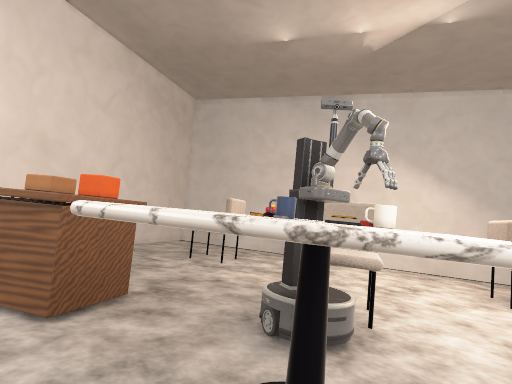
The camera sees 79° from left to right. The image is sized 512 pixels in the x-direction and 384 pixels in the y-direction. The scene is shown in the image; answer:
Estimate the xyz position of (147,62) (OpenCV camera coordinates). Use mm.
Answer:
(-1914, -2285, 5450)

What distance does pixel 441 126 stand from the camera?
5.416m

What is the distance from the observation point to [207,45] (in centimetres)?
469.2

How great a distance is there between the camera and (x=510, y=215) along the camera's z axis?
16.313ft

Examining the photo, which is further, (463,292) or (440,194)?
(440,194)

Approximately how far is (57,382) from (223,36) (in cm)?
437.4

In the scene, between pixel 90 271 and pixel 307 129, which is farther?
pixel 307 129

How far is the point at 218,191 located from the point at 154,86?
7.910 ft

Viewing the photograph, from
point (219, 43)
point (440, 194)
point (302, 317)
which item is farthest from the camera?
point (440, 194)

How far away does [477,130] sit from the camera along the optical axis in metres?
5.236

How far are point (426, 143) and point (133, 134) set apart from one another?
5107 millimetres

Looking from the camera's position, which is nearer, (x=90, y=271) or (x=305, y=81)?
(x=90, y=271)

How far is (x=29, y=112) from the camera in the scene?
361.9 cm

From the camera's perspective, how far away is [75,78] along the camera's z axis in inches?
163.49

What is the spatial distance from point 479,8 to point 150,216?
4.329 m

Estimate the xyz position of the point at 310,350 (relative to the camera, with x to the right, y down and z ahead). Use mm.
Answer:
(180, 523, 1019)

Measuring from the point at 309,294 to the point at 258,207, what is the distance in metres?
5.303

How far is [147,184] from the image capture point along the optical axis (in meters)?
5.687

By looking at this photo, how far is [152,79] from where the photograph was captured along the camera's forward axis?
562.0 cm

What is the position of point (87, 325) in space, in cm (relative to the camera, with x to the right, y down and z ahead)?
(-96.7, 76.6, 177.3)

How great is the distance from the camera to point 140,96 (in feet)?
17.570

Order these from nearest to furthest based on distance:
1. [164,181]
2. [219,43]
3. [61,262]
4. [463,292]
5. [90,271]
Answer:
[61,262]
[90,271]
[463,292]
[219,43]
[164,181]

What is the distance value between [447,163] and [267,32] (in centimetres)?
374.0
